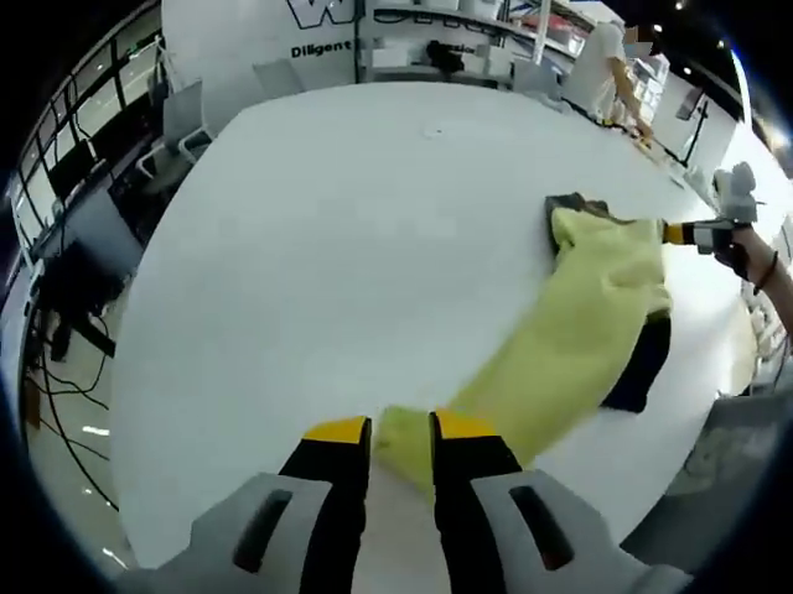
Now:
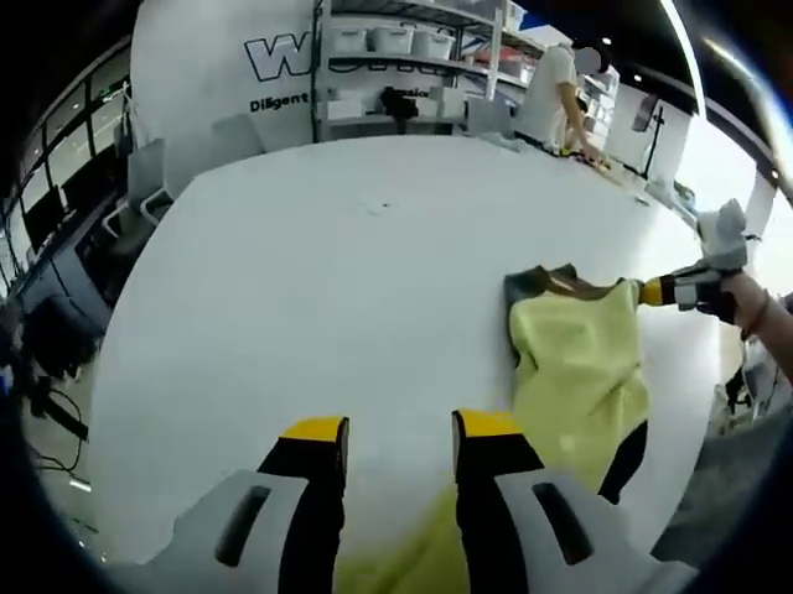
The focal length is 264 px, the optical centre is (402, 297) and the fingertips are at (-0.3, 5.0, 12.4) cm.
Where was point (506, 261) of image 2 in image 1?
[547, 188]
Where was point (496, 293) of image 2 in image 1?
[538, 209]
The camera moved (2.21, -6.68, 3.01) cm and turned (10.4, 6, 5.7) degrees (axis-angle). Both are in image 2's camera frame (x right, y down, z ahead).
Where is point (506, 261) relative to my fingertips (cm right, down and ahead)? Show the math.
Same point in image 1: (547, 188)
Lens distortion: too large to triangulate
Depth by eye ≈ 32.3 cm
Right of the camera ≈ 13.6 cm
Down from the camera ≈ -4.6 cm
From the fingertips = (right, down, depth) − fingertips = (13.6, -4.6, 32.3) − (-0.3, 5.0, 12.4) = (13.9, -9.6, 19.9) cm
Between the fingers? no
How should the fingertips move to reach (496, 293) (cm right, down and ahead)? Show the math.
Same point in image 1: (538, 209)
Lens distortion: too large to triangulate
Depth by eye ≈ 27.8 cm
Right of the camera ≈ 10.4 cm
Down from the camera ≈ -0.3 cm
From the fingertips = (right, down, depth) − fingertips = (10.4, -0.3, 27.8) − (-0.3, 5.0, 12.4) = (10.7, -5.3, 15.4) cm
Between the fingers? no
